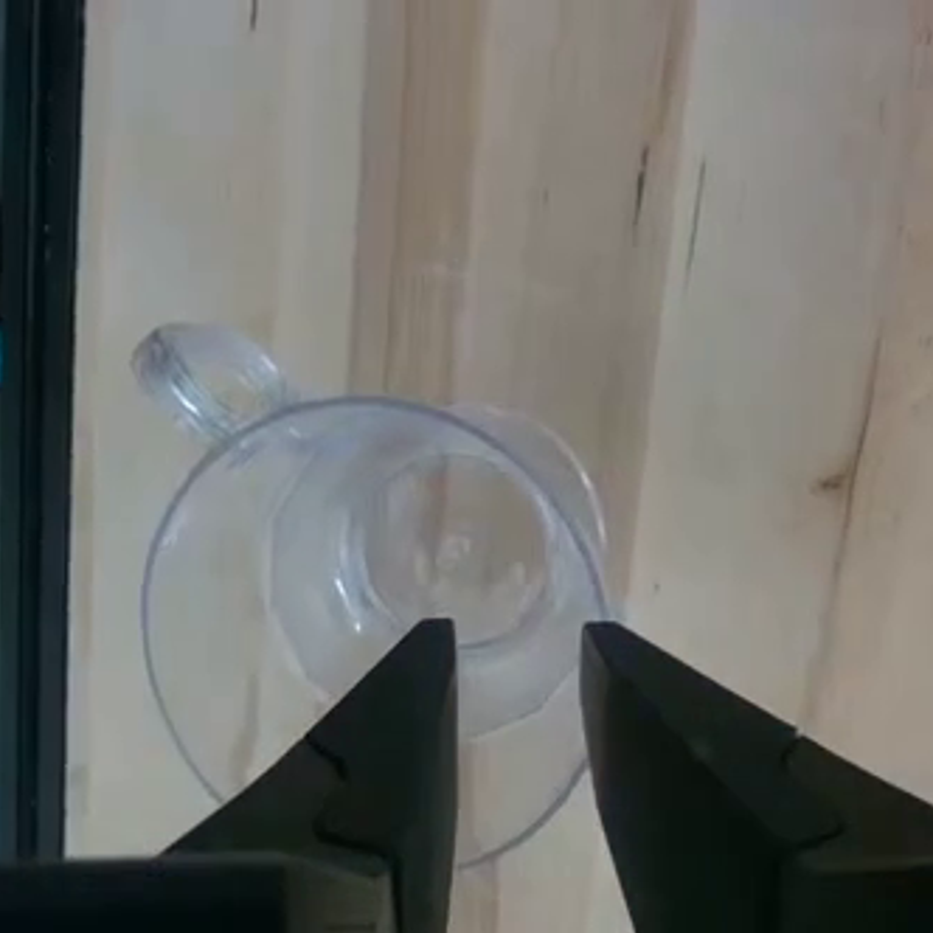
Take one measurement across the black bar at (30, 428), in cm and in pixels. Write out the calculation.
True span ≈ 1.8 cm
Edge pixels: (0, 428), (67, 430)
Span in pixels = √((67 − 0)² + (430 − 428)²) = 67 px
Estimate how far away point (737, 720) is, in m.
0.080
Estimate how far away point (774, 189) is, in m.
0.193
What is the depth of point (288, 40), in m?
0.207
